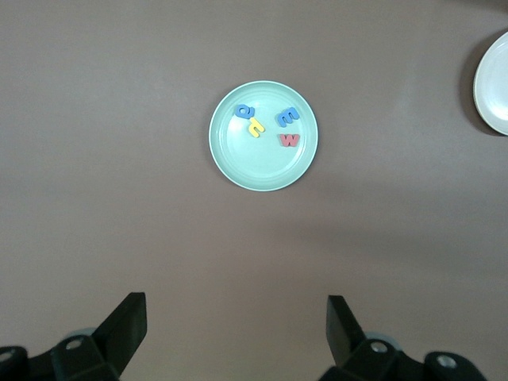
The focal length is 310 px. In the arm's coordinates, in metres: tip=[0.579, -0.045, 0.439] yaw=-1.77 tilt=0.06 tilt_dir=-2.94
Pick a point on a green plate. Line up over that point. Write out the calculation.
Green plate: at (265, 163)
Spot straight below the gripper: (246, 193)
Gap right in the picture ~ 0.038 m
Gap up in the picture ~ 0.060 m
Picture right, in the arm's axes = (cos(yaw), sin(yaw)) = (cos(-1.77), sin(-1.77)) = (-0.198, -0.980)
Picture up, in the arm's axes = (-sin(yaw), cos(yaw)) = (0.980, -0.198)
Move = gap right * picture right + gap up * picture up = 0.038 * (-0.198, -0.980) + 0.060 * (0.980, -0.198) = (0.051, -0.049) m
Goal = tip + move = (0.579, -0.045) + (0.051, -0.049) = (0.630, -0.094) m
Length of the move = sqrt(0.051**2 + (-0.049)**2) = 0.071 m
Lined up to begin with (within 0.02 m)? 0.071 >= 0.02, so no
